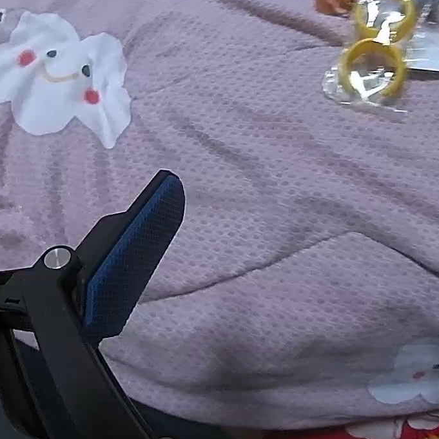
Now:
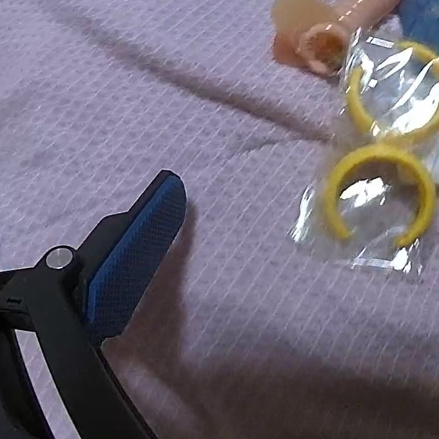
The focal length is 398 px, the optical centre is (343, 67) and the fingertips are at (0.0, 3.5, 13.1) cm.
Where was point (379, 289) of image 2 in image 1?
[372, 120]
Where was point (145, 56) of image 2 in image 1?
[242, 0]
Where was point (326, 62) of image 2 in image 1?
[345, 8]
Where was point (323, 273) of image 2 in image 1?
[338, 109]
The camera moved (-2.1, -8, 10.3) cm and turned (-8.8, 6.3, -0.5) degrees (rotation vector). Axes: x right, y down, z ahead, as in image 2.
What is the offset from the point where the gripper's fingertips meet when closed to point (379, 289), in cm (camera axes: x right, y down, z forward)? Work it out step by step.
Same point in image 1: (372, 120)
Lens distortion: too large to triangulate
Depth ≈ 11.8 cm
Right of the camera ≈ 1.2 cm
Down from the camera ≈ 7.4 cm
From the fingertips = (right, down, depth) − fingertips = (1.2, 7.4, 11.8) − (0.0, 3.5, 13.1) = (1.2, 3.9, -1.3) cm
Between the fingers? no
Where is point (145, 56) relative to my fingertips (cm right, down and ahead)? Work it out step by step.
Same point in image 1: (242, 0)
Lens distortion: large, but it has little effect on this depth
Corrected for the turn = (242, 0) rotated by (8.8, -6.3, 0.5) degrees = (190, -70)
Parallax in y = -70 − 56 = -126 px
Pixels from centre = -70 − 67 = -137 px
Depth = (focal length × move down − pixels from centre × move ahead) ÷ parallax = (398 × (-8) − (-137) × 10.3) ÷ (-126) = (-3184 − (-1411.1)) ÷ (-126) = -1772.9 ÷ (-126) = 14.1 cm
Right of the camera ≈ -7.8 cm
Down from the camera ≈ -0.4 cm
From the fingertips = (right, down, depth) − fingertips = (-7.8, -0.4, 14.1) − (0.0, 3.5, 13.1) = (-7.8, -3.9, 1.0) cm
Between the fingers? no
